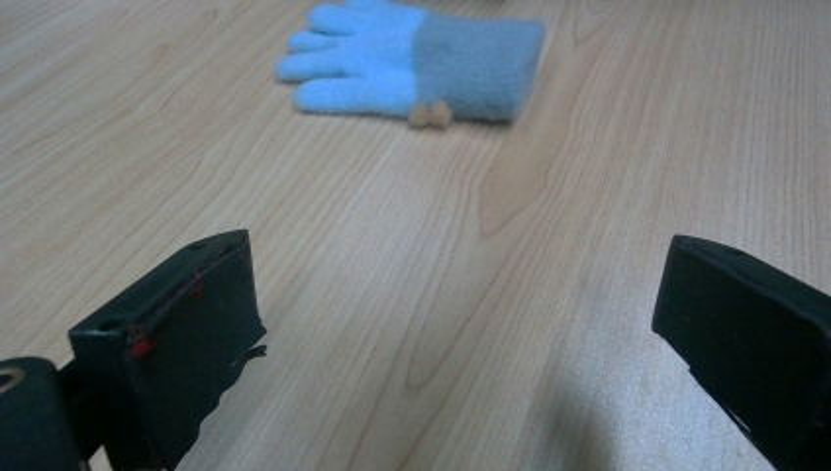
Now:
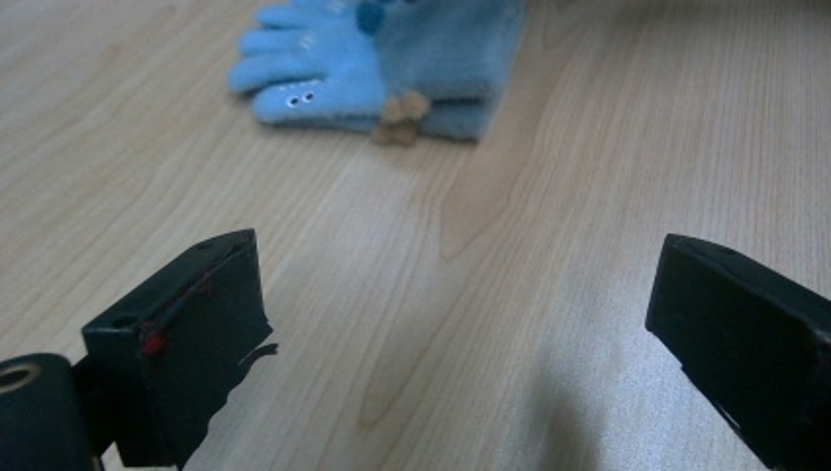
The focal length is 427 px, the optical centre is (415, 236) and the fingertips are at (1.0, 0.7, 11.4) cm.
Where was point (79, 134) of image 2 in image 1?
[131, 124]
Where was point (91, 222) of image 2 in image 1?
[144, 202]
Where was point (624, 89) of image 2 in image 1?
[655, 80]
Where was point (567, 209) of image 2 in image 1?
[603, 189]
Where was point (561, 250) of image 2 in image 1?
[599, 227]
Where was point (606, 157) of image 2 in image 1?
[640, 142]
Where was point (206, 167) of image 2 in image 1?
[252, 152]
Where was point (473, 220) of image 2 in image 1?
[511, 198]
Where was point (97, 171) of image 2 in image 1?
[148, 157]
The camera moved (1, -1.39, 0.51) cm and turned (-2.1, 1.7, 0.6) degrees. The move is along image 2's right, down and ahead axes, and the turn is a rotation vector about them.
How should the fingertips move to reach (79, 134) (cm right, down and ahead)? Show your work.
Match in image 1: (131, 124)
Lens distortion: small
With the camera's turn undone = (131, 124) rotated by (2.1, -1.7, -0.6) degrees = (108, 108)
Disparity in x = 108 - 79 = 29 px
Pixels from centre = 108 - 415 = -307 px
Depth = (focal length * move right - pixels from centre * move ahead) / disparity = (427 * 1 - (-307) * 0.51) / 29 = (427 - (-156.57)) / 29 = 583.57 / 29 = 20.1 cm
Right of the camera ~ -16.0 cm
Down from the camera ~ -4.8 cm
From the fingertips = (right, down, depth) - fingertips = (-16.0, -4.8, 20.1) - (1.0, 0.7, 11.4) = (-17.0, -5.5, 8.7) cm
If I closed now, would that point be between the fingertips? no
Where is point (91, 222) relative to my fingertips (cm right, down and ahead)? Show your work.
Match in image 1: (144, 202)
Lens distortion: small
With the camera's turn undone = (144, 202) rotated by (2.1, -1.7, -0.6) degrees = (124, 188)
Disparity in y = 188 - 222 = -34 px
Pixels from centre = 188 - 236 = -48 px
Depth = (focal length * move down - pixels from centre * move ahead) / disparity = (427 * (-1.39) - (-48) * 0.51) / (-34) = (-593.53 - (-24.48)) / (-34) = -569.05 / (-34) = 16.7 cm
Right of the camera ~ -12.8 cm
Down from the camera ~ -0.5 cm
From the fingertips = (right, down, depth) - fingertips = (-12.8, -0.5, 16.7) - (1.0, 0.7, 11.4) = (-13.8, -1.2, 5.3) cm
If I closed now, would that point be between the fingertips? no
